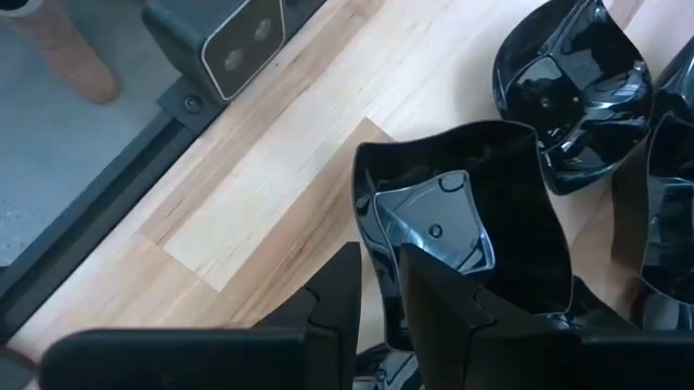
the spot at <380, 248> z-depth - 14cm
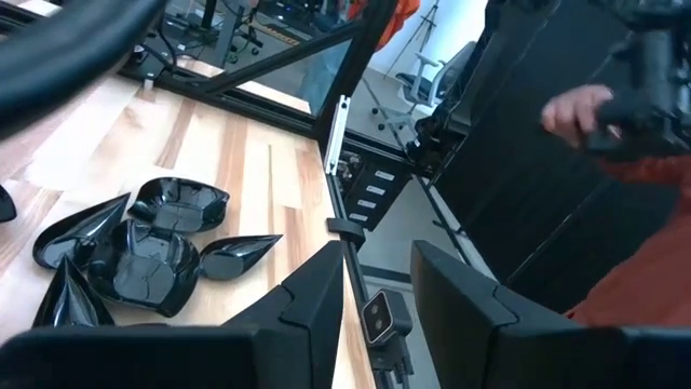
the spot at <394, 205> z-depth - 253cm
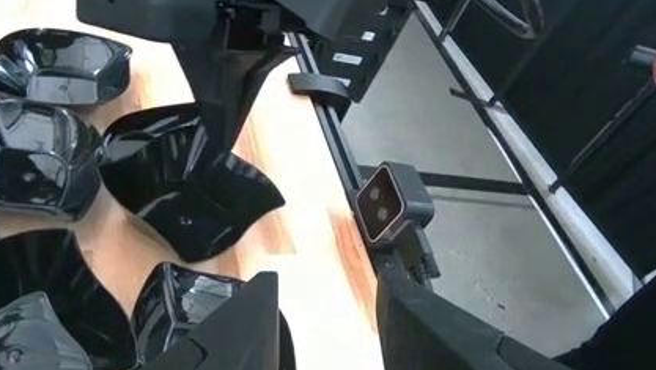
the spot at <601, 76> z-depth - 212cm
